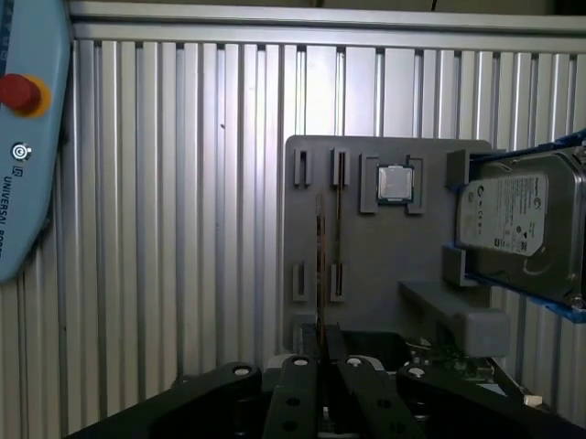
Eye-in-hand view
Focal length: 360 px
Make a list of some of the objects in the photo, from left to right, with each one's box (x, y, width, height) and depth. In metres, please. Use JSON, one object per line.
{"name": "square CPU chip", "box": [377, 165, 36, 39], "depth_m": 0.345}
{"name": "green circuit board", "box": [407, 339, 87, 45], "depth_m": 0.314}
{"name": "silver hard disk drive", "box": [456, 147, 130, 158], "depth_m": 0.264}

